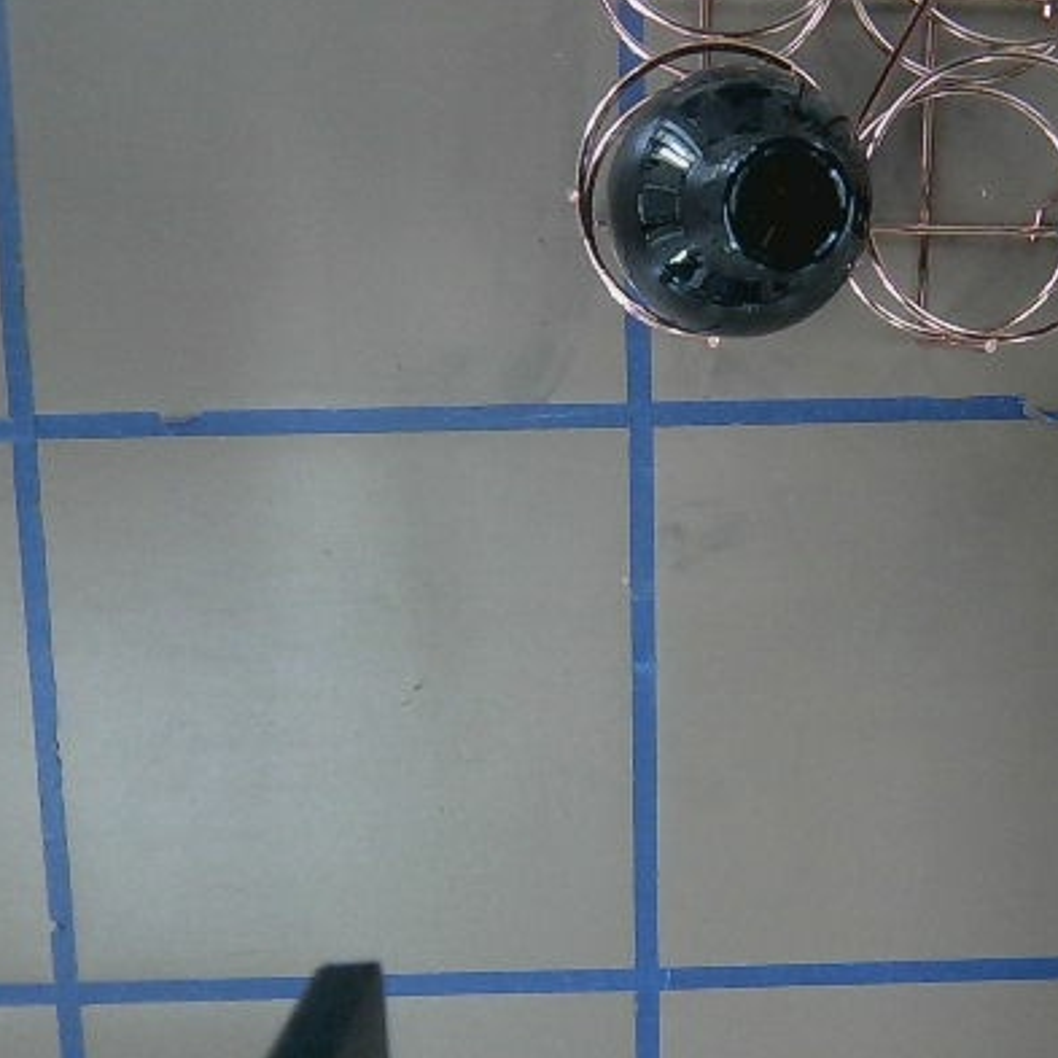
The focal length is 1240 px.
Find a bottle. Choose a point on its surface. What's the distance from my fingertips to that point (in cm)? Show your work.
Where the fingertips would meet: pixel (759, 982), depth ~ 16.0 cm
Bottle: pixel (733, 173), depth ~ 23.8 cm
Forward = object depth - fingertip depth = 23.8 - 16.0 = 7.8 cm
Right of the fingertips ~ 0.0 cm
Down from the fingertips ~ -12.5 cm
Total distance = sqrt(forward**2 + right**2 + down**2) = sqrt(7.8**2 + 0.0**2 + (-12.5)**2) = 14.7 cm
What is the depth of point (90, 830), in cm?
51.3
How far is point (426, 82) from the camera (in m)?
0.47
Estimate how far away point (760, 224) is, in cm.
23.9
